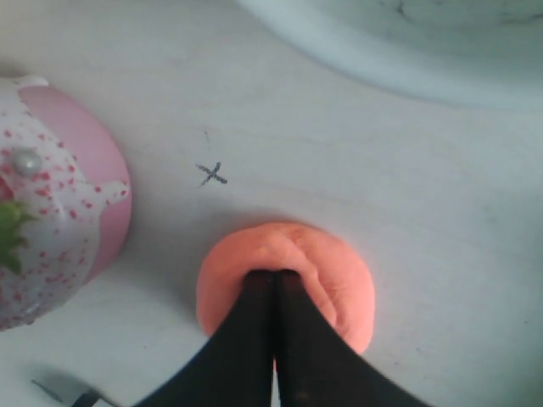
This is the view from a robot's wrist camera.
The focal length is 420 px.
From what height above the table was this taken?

The camera is at 11.7 cm.

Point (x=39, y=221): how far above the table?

It's 3.4 cm up.

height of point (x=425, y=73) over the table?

It's 5.1 cm up.

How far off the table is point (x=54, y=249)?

It's 3.2 cm up.

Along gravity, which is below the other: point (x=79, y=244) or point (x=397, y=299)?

Point (x=397, y=299) is lower.

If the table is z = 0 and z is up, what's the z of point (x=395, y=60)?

It's 5.0 cm up.

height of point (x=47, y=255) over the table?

It's 3.3 cm up.

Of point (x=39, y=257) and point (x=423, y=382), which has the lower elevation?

Point (x=423, y=382) is lower.

